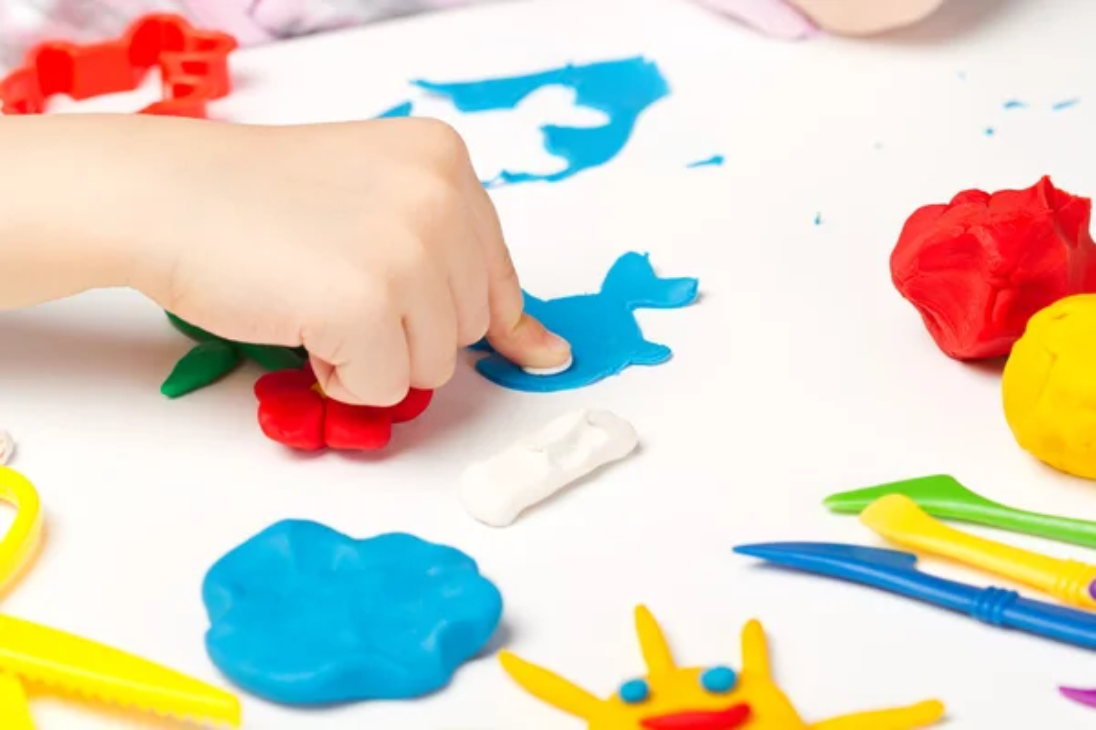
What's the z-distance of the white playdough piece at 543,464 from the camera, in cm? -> 48.2cm
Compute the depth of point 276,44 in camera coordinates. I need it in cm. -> 68.3cm
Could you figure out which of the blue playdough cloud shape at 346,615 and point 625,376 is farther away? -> Point 625,376
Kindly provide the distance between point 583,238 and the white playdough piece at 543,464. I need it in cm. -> 11.6cm
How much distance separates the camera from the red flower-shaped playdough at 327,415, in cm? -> 49.6cm
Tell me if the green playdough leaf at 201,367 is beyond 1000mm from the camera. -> No
